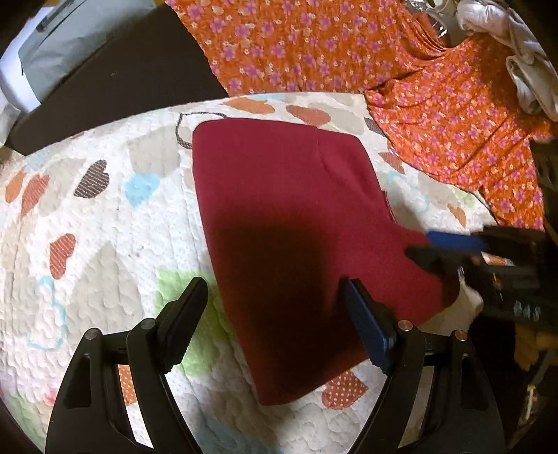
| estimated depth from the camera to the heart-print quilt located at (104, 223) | 19.5cm |
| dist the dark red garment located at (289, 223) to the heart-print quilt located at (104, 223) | 21.6cm |
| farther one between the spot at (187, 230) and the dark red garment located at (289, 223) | the spot at (187, 230) |
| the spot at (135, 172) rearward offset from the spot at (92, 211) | 3.9cm |
